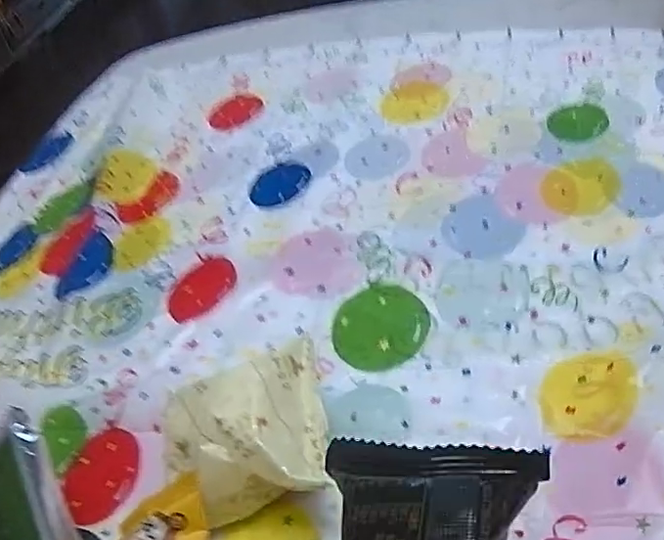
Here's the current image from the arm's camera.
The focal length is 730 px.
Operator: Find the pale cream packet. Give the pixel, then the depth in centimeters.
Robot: (x=250, y=433), 24.6 centimeters
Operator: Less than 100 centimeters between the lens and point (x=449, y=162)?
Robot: yes
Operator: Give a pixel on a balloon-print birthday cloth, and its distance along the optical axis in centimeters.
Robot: (x=485, y=228), 36.2 centimeters
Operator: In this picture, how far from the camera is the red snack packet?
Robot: I don't see the red snack packet anywhere in the frame.
